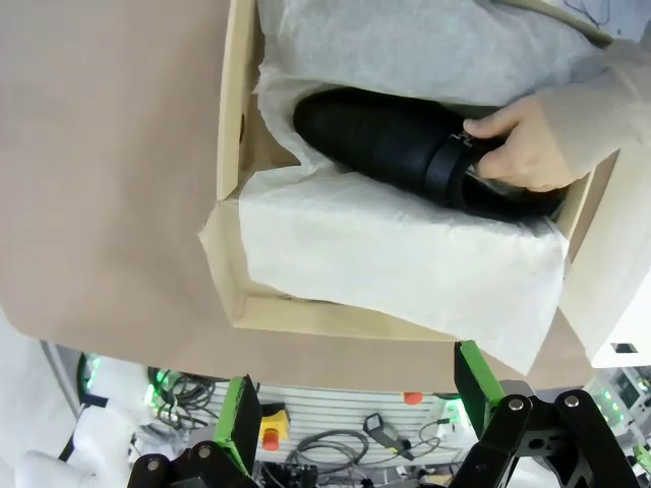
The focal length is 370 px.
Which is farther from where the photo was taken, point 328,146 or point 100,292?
point 100,292

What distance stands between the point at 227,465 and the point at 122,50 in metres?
0.405

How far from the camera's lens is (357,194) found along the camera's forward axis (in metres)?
0.306

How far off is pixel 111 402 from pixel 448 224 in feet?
2.161

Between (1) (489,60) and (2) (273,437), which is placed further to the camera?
(2) (273,437)

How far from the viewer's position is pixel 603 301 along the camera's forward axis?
38.8cm

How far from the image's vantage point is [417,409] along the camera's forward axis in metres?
0.826

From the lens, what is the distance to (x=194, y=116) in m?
0.358

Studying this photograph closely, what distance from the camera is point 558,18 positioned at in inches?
9.16

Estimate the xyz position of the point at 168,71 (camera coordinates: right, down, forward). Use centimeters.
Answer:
(-16.7, -18.8, 33.1)

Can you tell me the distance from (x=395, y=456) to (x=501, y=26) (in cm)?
104.4

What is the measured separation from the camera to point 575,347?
0.571 meters

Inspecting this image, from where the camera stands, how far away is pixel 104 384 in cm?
61.0

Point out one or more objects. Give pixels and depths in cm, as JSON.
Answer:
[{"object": "shoe", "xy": [387, 142], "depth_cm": 28.6}]

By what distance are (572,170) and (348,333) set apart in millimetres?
325

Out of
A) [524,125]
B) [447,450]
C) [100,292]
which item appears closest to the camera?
[524,125]

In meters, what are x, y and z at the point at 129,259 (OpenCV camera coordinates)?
(-0.262, 0.012, 0.442)

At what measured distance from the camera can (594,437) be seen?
6.7 centimetres
